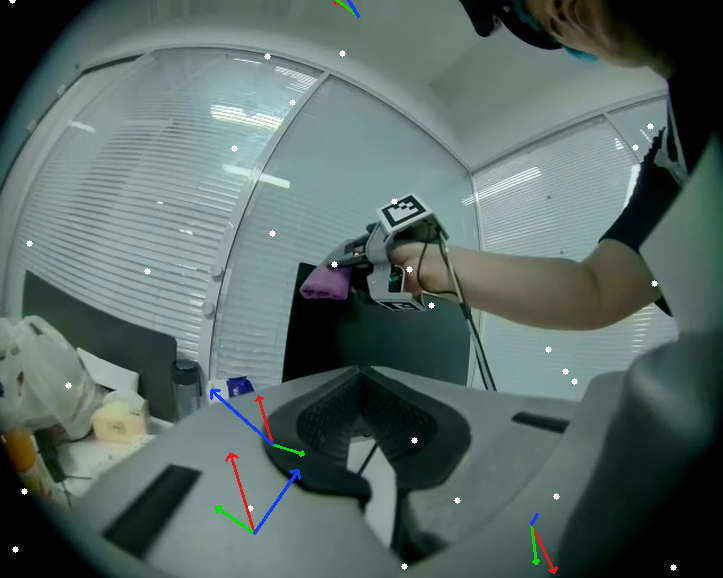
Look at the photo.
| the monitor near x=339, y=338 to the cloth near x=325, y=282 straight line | 0.116 metres |
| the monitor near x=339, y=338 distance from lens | 0.330 metres |
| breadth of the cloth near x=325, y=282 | 0.080 metres |
